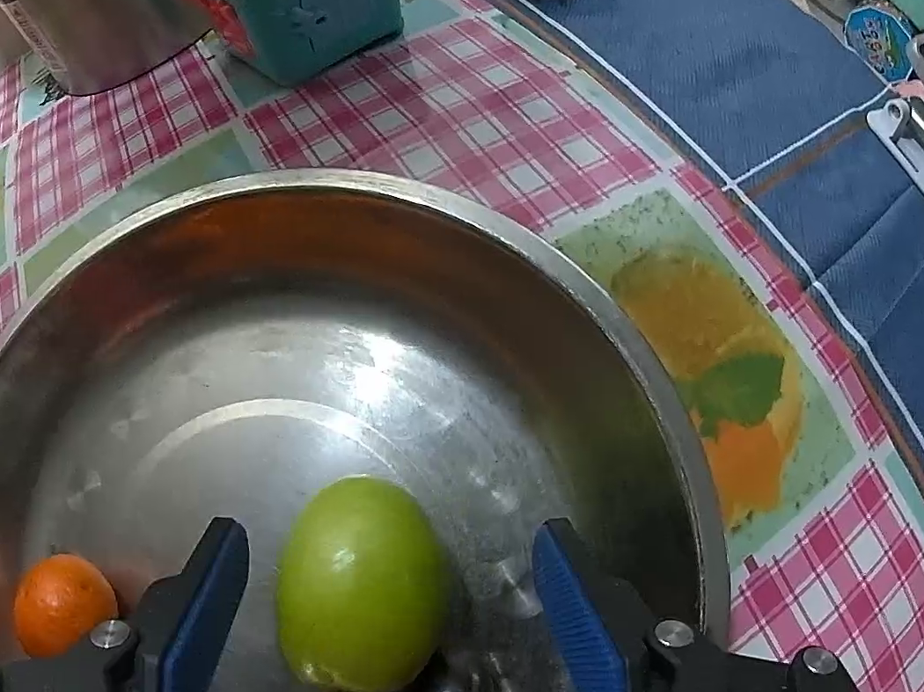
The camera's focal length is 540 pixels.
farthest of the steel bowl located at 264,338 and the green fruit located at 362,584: the steel bowl
